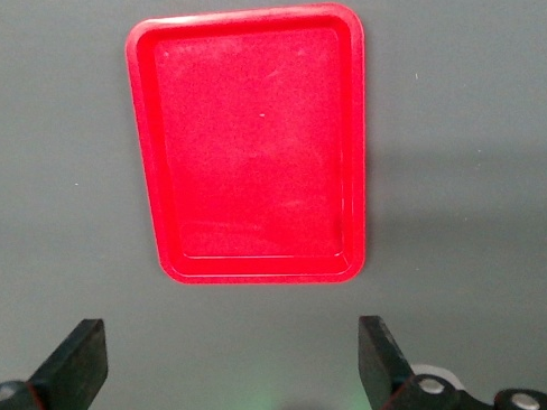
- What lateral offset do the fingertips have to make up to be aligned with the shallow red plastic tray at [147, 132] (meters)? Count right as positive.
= -0.126
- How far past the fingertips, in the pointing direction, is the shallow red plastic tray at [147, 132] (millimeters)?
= 361
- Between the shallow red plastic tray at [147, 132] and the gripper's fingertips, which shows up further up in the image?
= the shallow red plastic tray at [147, 132]
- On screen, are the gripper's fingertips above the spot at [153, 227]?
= no
